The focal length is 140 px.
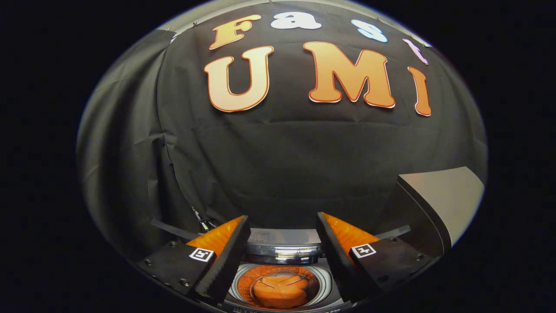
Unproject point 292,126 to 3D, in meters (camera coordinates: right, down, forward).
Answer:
(0.042, -0.143, 0.525)

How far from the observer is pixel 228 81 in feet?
1.54

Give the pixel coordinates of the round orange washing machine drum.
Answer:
(280,287)

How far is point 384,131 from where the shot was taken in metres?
0.47

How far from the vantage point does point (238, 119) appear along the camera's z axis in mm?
542

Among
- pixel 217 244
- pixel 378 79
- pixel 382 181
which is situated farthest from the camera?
pixel 382 181

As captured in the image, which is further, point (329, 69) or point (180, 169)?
point (180, 169)

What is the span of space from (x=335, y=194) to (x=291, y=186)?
0.729 feet

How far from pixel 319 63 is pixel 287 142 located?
399mm

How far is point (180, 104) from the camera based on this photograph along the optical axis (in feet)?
1.68

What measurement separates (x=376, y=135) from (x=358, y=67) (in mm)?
344

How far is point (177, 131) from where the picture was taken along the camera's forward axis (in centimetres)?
54.1

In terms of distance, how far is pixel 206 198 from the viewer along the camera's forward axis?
2.319ft

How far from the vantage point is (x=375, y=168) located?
541 mm

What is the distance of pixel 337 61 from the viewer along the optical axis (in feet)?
1.24

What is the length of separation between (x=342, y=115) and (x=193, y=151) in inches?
28.19

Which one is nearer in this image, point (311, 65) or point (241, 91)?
point (311, 65)

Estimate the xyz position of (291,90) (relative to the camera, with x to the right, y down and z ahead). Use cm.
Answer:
(3.4, -29.4, 46.2)
